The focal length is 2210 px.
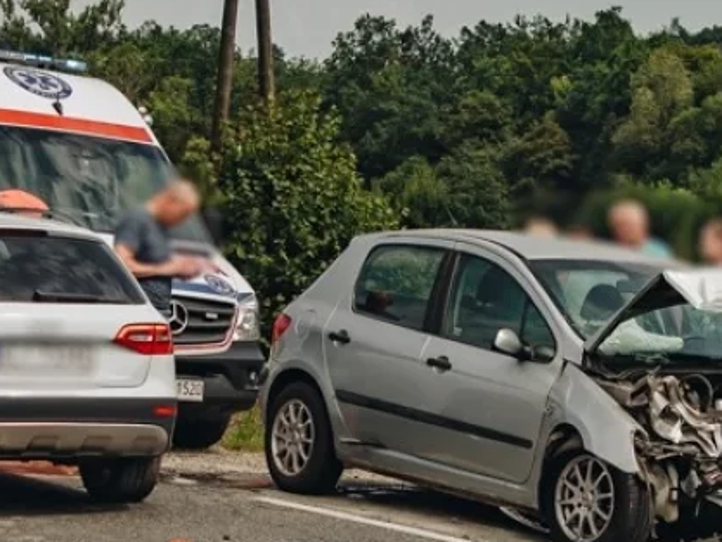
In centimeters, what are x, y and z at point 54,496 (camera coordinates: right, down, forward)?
(-175, 128, 1254)

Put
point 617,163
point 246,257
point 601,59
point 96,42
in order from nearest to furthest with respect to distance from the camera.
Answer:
point 617,163 → point 601,59 → point 246,257 → point 96,42

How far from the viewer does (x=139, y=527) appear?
11264 mm

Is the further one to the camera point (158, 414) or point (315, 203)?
point (315, 203)

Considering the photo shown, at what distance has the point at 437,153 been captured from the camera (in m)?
16.4

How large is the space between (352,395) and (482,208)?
4.65ft

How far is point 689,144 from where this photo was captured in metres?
11.2

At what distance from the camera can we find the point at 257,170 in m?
27.9

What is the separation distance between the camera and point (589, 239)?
1100 centimetres

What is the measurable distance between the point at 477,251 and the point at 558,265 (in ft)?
1.85

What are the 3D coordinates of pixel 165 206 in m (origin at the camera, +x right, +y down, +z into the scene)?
(-1.37, -0.45, 15.48)

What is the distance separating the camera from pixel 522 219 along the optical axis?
1152 centimetres

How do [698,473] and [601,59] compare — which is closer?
[698,473]

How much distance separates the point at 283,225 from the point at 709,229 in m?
17.7

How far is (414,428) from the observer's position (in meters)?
12.4

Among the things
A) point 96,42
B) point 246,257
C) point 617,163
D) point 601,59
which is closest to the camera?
point 617,163

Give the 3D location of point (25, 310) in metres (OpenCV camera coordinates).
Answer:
(-1.70, 0.20, 11.13)

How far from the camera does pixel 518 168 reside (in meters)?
11.7

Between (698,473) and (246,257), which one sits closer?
(698,473)

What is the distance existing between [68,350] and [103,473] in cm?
120

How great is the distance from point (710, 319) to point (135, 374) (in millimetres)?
3081

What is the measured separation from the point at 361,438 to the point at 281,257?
14.5 m

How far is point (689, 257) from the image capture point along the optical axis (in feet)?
34.0
